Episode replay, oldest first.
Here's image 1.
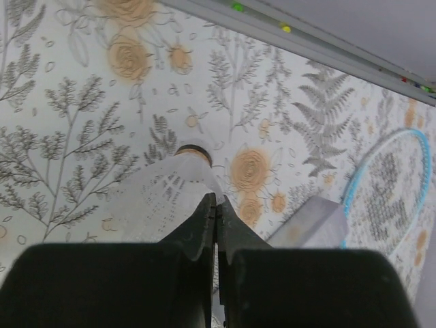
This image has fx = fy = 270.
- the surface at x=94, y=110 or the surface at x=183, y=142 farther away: surface at x=183, y=142
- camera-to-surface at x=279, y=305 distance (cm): 3
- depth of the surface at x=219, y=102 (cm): 23
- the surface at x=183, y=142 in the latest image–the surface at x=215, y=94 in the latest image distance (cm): 5
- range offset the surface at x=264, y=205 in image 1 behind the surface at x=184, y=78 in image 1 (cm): 7
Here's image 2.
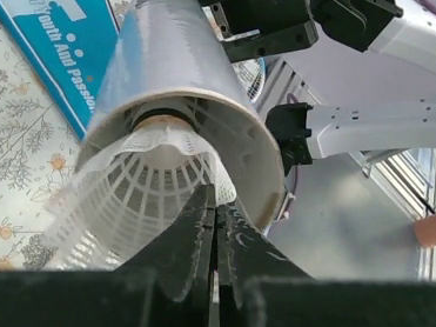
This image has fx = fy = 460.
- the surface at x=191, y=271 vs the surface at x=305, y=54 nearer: surface at x=191, y=271
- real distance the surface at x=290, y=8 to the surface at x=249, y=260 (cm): 32
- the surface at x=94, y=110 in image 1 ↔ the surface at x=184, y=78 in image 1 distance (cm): 7
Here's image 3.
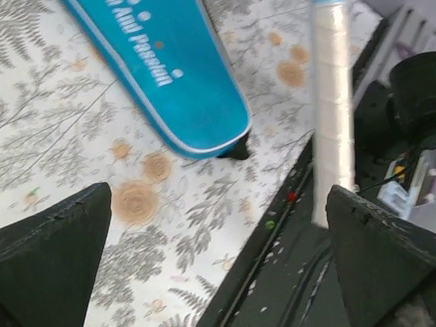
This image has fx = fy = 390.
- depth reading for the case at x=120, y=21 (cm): 41
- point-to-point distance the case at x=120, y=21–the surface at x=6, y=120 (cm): 16
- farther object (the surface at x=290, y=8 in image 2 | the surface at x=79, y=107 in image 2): surface at x=79, y=107 in image 2
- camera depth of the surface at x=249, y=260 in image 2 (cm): 9
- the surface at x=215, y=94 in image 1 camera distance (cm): 22
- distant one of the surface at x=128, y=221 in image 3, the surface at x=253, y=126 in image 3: surface at x=253, y=126 in image 3
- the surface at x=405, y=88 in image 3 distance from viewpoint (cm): 38
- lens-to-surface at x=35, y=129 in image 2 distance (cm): 55
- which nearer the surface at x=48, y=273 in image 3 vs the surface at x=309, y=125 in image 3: surface at x=48, y=273 in image 3
